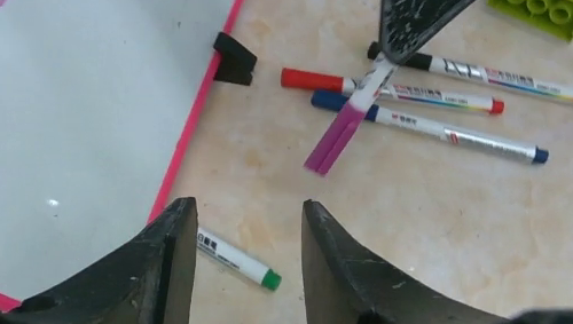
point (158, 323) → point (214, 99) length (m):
0.250
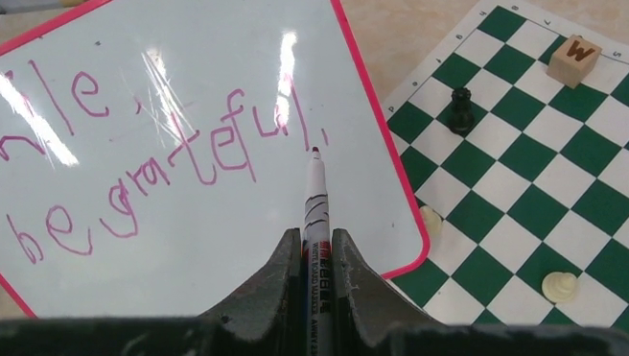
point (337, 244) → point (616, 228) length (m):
0.313
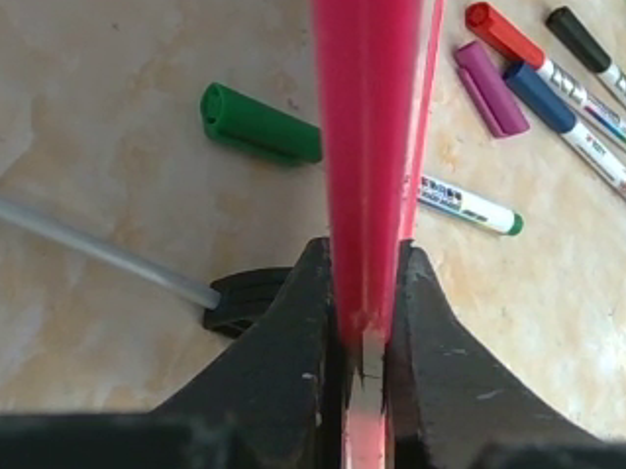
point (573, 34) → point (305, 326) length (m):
0.317
